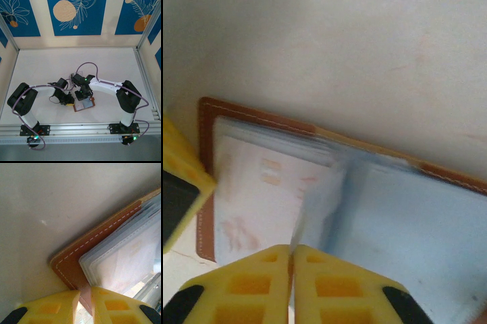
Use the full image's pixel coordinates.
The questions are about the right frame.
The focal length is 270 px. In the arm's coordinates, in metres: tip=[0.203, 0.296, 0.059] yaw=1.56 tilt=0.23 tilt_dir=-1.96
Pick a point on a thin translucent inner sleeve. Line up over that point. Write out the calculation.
Thin translucent inner sleeve: pixel (320, 199)
Going straight down, the gripper lands at: (308, 203)
Error right in the picture: about 0.006 m
Error up in the picture: about 0.003 m
Picture right, in the arm's axes = (cos(yaw), sin(yaw)) = (cos(1.56), sin(1.56)) = (0.011, 1.000)
Picture up, in the arm's axes = (-sin(yaw), cos(yaw)) = (-1.000, 0.011)
Move = error right * picture right + error up * picture up = 0.006 * (0.011, 1.000) + 0.003 * (-1.000, 0.011) = (-0.003, 0.006) m
New position = tip + move = (0.203, 0.296) + (-0.003, 0.006) = (0.200, 0.302) m
Distance to move = sqrt((-0.003)^2 + 0.006^2) = 0.007 m
Lined up to begin with (within 0.02 m)? 0.007 < 0.02, so yes
